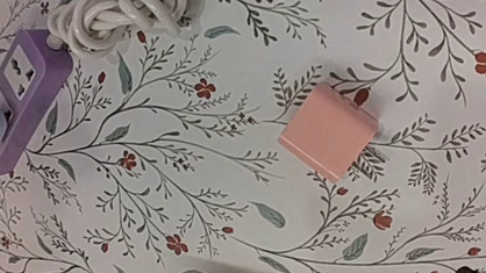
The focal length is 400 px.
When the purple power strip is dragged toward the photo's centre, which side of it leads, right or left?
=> Right
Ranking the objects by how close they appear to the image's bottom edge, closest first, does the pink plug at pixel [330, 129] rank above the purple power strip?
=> Yes
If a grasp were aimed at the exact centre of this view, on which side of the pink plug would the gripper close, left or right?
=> Left
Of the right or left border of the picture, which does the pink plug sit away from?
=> Left
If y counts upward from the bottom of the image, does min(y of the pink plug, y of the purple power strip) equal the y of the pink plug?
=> Yes
